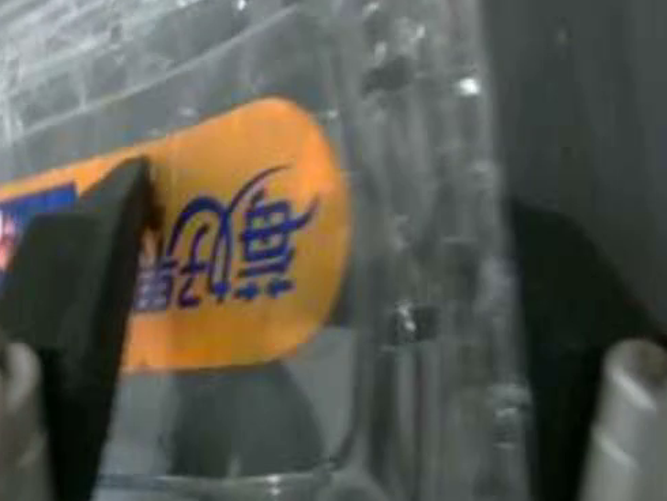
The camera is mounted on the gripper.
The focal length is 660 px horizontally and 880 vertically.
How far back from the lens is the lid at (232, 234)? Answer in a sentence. It's about 138 millimeters away.
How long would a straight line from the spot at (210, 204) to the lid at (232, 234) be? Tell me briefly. Roughly 8 millimeters.
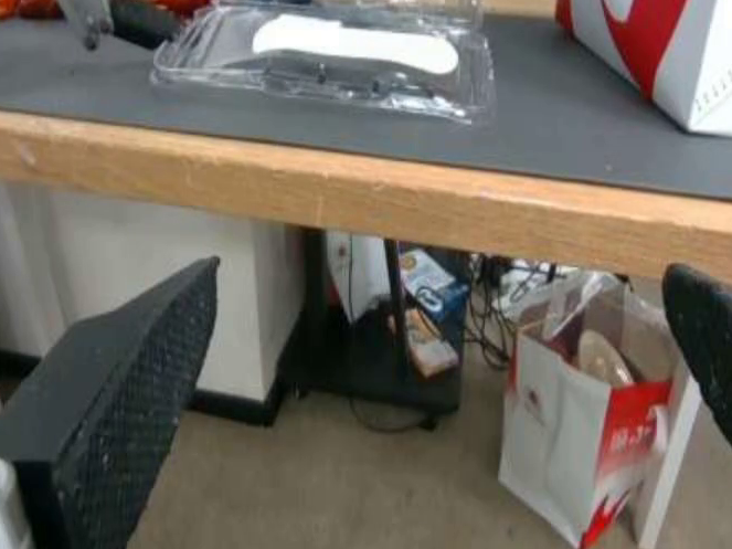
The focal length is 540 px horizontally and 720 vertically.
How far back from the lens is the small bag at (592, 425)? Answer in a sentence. It's about 930 millimeters away.
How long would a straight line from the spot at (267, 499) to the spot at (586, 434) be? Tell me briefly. Roughly 654 millimeters.
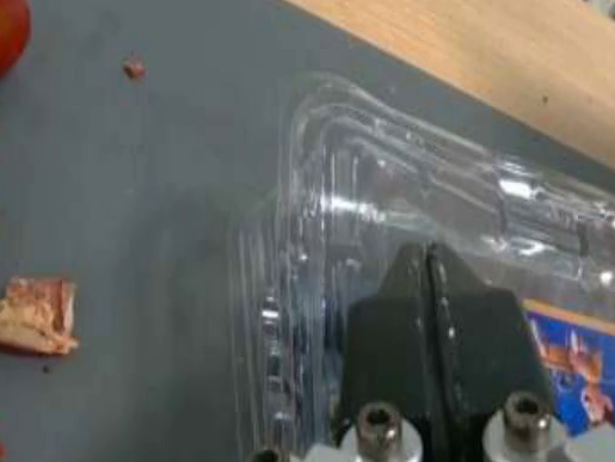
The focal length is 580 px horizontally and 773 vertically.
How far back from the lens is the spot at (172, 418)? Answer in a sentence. It's about 144 millimeters away.
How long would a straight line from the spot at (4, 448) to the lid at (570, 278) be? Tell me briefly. Roughly 173 millimeters.
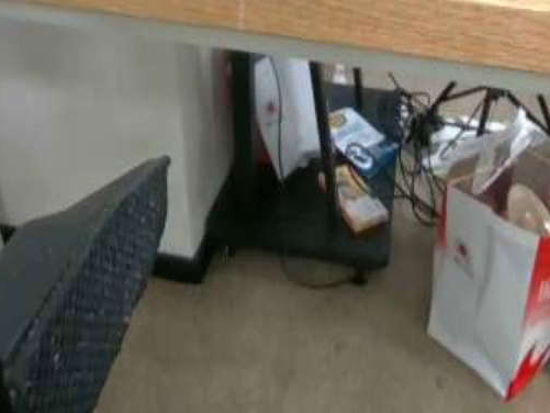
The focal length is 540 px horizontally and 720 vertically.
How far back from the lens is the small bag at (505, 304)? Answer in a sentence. It's about 956 millimeters away.
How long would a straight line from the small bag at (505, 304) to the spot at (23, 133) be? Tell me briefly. Roughly 1019 millimeters.
